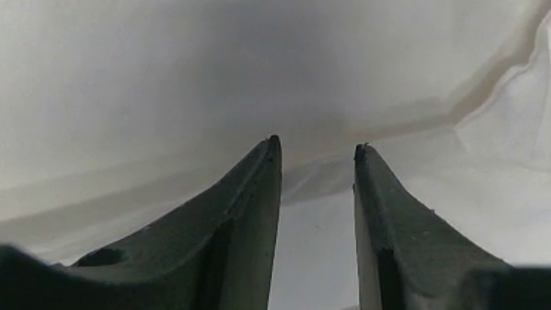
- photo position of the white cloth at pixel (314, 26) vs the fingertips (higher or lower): higher
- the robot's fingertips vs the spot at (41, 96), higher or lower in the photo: lower
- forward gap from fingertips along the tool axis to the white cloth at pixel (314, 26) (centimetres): 3.9
